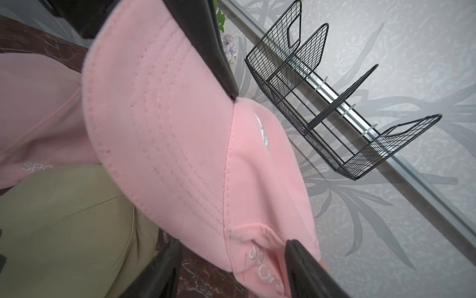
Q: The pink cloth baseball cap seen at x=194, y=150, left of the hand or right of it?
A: Left
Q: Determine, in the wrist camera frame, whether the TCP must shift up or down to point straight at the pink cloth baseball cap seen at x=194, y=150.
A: Up
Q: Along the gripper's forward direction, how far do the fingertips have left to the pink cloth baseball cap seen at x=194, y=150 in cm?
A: 1.9 centimetres
